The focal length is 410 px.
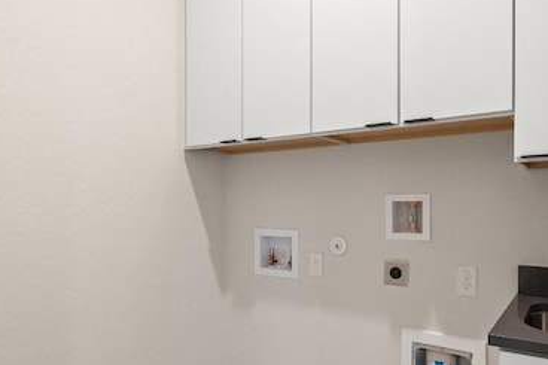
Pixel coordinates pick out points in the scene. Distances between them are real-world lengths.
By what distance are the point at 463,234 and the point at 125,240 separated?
4.76 ft

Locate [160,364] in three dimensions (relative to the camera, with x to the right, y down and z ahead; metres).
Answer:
(-0.54, 0.89, 1.99)

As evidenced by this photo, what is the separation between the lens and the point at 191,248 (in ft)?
7.14

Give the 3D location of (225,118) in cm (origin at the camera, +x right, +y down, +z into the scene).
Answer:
(-21, -28, 198)

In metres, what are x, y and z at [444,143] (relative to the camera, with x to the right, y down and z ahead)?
(0.70, -0.15, 1.64)

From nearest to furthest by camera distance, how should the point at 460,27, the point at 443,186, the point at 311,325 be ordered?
the point at 460,27
the point at 443,186
the point at 311,325

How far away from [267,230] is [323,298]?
475mm

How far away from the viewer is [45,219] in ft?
5.42

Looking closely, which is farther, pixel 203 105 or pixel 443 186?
pixel 203 105

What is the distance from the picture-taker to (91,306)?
1764mm

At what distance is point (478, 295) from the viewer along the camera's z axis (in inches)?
59.9

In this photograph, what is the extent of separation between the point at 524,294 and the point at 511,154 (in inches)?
20.6

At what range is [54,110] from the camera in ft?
5.58

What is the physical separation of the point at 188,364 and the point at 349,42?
172 cm

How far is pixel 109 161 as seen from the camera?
6.13 ft

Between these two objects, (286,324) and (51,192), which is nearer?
(51,192)

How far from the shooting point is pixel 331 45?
1.64m

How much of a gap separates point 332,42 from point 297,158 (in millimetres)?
629

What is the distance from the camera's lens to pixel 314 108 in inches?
65.6

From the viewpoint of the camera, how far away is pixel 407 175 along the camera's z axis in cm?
173

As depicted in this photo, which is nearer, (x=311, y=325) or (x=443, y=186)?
(x=443, y=186)

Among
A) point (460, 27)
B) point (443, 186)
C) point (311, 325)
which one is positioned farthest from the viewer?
point (311, 325)

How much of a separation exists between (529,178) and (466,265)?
41 cm
